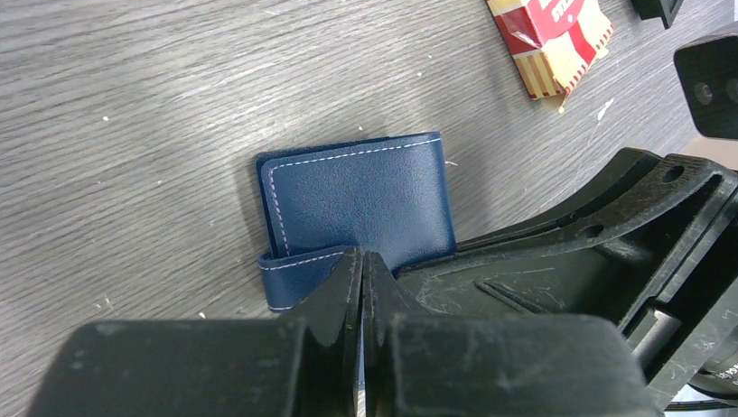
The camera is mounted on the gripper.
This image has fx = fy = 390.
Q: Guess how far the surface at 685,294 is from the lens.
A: 13.0 cm
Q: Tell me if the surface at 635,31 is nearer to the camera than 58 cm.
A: yes
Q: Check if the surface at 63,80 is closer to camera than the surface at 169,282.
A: yes
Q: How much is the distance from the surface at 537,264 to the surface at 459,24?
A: 13.7 cm
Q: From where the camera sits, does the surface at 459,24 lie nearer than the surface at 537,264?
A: no
